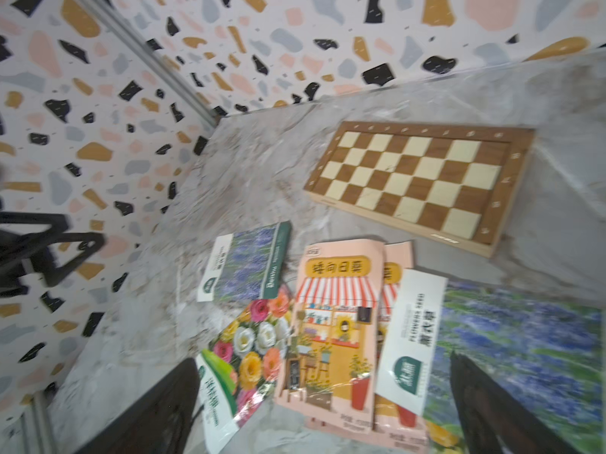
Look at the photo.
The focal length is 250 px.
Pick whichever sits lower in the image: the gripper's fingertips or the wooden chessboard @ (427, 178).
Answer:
The gripper's fingertips.
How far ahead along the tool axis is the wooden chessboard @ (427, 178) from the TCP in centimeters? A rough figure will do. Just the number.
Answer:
20
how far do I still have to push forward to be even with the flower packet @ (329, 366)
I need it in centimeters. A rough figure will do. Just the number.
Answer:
11
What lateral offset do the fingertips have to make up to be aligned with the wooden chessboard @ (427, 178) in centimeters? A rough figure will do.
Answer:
right by 11
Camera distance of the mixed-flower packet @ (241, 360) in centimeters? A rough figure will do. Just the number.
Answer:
32
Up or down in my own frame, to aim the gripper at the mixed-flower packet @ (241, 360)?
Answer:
down
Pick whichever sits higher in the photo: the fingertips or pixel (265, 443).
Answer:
The fingertips.
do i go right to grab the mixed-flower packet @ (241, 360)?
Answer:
No.
